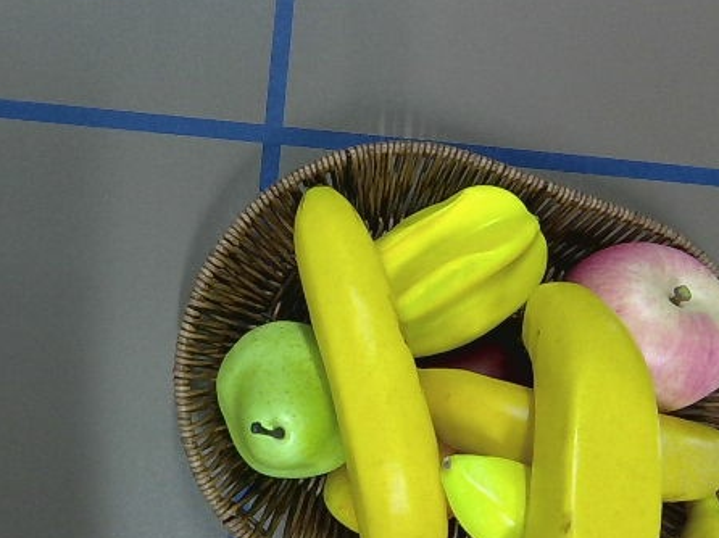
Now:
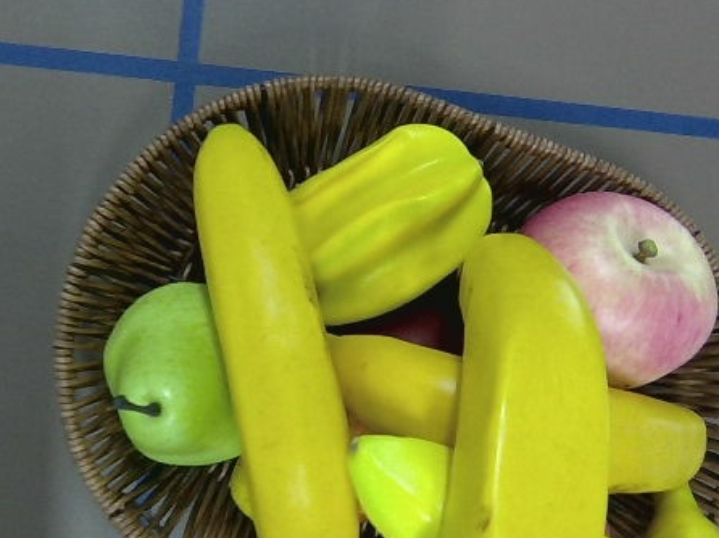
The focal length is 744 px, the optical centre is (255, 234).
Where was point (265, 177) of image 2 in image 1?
[359, 235]
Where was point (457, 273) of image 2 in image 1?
[519, 313]
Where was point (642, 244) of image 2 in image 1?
[677, 289]
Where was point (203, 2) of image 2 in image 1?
[288, 73]
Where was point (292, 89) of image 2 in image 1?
[373, 154]
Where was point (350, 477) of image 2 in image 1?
[444, 489]
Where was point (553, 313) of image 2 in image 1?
[613, 354]
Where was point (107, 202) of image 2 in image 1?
[217, 252]
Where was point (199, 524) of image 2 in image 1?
[295, 528]
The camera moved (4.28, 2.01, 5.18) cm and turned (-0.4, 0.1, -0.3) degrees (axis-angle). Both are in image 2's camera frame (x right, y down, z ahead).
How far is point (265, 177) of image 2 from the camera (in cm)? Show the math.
Same point in image 1: (359, 235)
Lens distortion: small
With the camera's turn undone = (359, 235) rotated by (0.4, -0.1, 0.3) degrees = (358, 230)
Disparity in x = 358 − 265 = 93 px
Pixels from centre = 358 − 255 = 103 px
Depth = (focal length × move right − pixels from centre × move ahead) / disparity = (744 × 4.28 − 103 × 5.18) / 93 = (3184.32 − 533.54) / 93 = 2650.78 / 93 = 28.5 cm
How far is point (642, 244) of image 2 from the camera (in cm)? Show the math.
Same point in image 1: (677, 289)
Lens distortion: small
With the camera's turn undone = (677, 289) rotated by (0.4, -0.1, 0.3) degrees = (675, 286)
Disparity in y = 286 − 244 = 42 px
Pixels from centre = 286 − 234 = 52 px
Depth = (focal length × move down − pixels from centre × move ahead) / disparity = (744 × 2.01 − 52 × 5.18) / 42 = (1495.44 − 269.36) / 42 = 1226.08 / 42 = 29.2 cm
